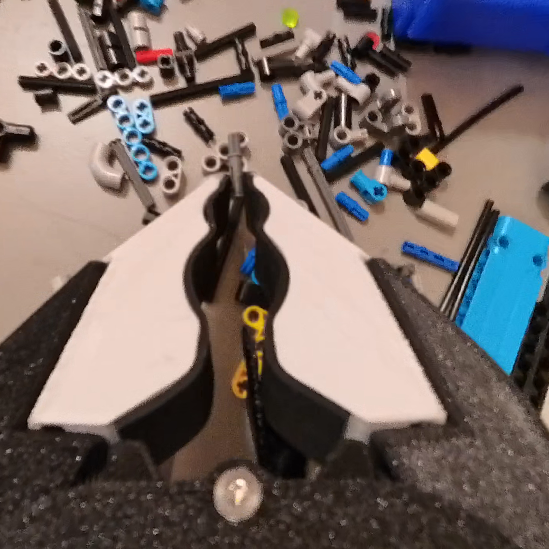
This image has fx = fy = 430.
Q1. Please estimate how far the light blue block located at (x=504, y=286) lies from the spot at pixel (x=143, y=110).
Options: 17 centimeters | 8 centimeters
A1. 17 centimeters

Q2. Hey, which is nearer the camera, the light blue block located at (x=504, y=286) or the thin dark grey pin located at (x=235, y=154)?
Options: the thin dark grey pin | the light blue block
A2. the thin dark grey pin

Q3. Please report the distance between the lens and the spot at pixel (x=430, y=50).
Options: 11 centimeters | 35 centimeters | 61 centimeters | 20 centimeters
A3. 20 centimeters

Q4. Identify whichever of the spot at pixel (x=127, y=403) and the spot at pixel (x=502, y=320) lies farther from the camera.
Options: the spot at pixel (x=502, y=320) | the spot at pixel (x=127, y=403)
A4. the spot at pixel (x=502, y=320)

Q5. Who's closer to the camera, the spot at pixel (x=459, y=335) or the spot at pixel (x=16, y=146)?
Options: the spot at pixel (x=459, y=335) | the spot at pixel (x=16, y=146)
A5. the spot at pixel (x=459, y=335)

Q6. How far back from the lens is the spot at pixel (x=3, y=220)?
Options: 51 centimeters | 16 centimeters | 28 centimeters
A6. 16 centimeters

